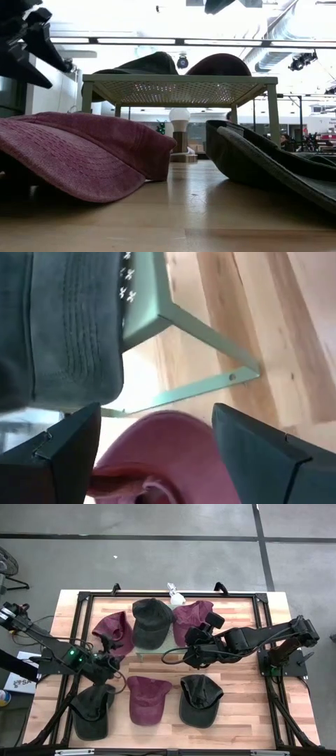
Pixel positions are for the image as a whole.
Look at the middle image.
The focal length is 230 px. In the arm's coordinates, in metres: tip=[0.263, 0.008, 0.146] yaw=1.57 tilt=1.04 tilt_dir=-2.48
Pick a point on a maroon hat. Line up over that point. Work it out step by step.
Maroon hat: pixel (155, 457)
Spot straight below the gripper: (267, 443)
Gap right in the picture ≈ -0.110 m
Gap up in the picture ≈ -0.006 m
Picture right, in the arm's axes = (cos(yaw), sin(yaw)) = (cos(1.57), sin(1.57)) = (0.001, 1.000)
Picture up, in the arm's axes = (-sin(yaw), cos(yaw)) = (-1.000, 0.001)
Move = gap right × picture right + gap up × picture up = -0.110 × (0.001, 1.000) + (-0.006) × (-1.000, 0.001) = (0.006, -0.110) m
Target = tip + move = (0.263, 0.008) + (0.006, -0.110) = (0.269, -0.102) m
Length of the move = √(0.006² + (-0.110)²) = 0.110 m
Lined up before the move (within 0.02 m)? 0.110 ≥ 0.02, so no
